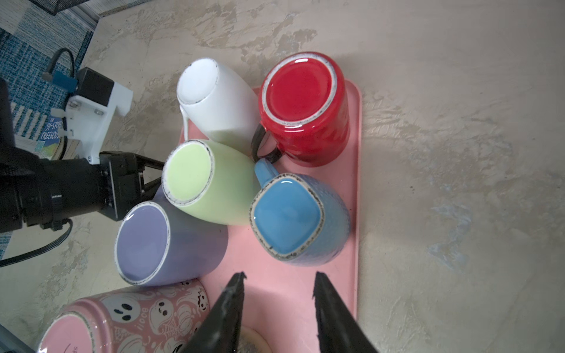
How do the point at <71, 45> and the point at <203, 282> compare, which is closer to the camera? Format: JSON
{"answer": "point at <203, 282>"}
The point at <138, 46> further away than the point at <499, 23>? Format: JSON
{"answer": true}
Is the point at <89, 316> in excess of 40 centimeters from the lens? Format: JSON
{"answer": false}
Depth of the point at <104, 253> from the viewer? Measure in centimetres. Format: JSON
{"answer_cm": 33.1}
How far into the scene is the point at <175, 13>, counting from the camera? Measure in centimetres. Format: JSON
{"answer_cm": 43.8}
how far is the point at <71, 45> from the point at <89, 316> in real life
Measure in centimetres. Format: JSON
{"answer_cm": 75.9}
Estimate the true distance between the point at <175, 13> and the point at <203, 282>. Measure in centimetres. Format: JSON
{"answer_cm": 51.5}
